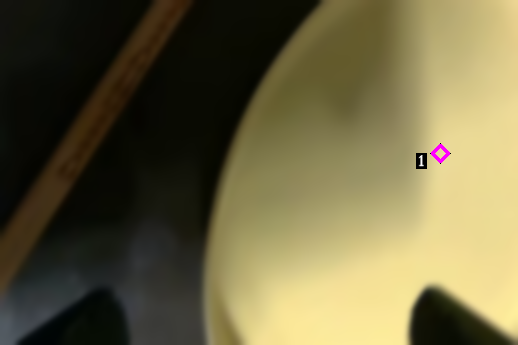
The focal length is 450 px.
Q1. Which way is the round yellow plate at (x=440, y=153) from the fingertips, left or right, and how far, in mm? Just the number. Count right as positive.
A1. +63

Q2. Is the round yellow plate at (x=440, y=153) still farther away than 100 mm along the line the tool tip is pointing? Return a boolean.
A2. false

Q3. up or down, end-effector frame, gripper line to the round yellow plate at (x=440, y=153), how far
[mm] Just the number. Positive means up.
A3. +3

